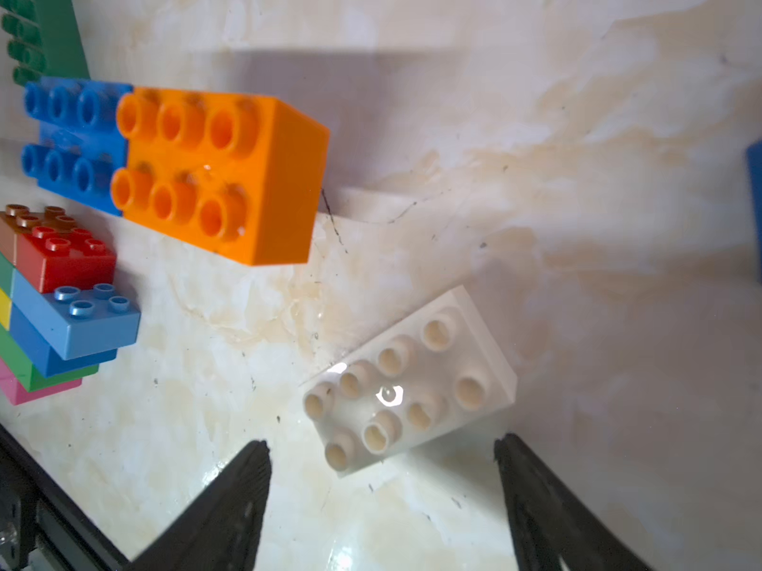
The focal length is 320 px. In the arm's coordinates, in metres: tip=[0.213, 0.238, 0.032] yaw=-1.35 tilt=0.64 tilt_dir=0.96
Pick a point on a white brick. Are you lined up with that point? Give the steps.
White brick: at (411, 380)
Spot straight below the gripper: (388, 456)
Error right in the image ≈ 0.007 m
Error up in the image ≈ 0.022 m
Image right, in the arm's axes = (cos(yaw), sin(yaw)) = (cos(-1.35), sin(-1.35)) = (0.219, -0.976)
Image up, in the arm's axes = (-sin(yaw), cos(yaw)) = (0.976, 0.219)
Move = error right * image right + error up * image up = 0.007 * (0.219, -0.976) + 0.022 * (0.976, 0.219) = (0.023, -0.002) m
New position = tip + move = (0.213, 0.238) + (0.023, -0.002) = (0.236, 0.236) m
Distance to move = sqrt(0.023^2 + (-0.002)^2) = 0.023 m
Lined up (within 0.02 m)? 0.023 >= 0.02, so no
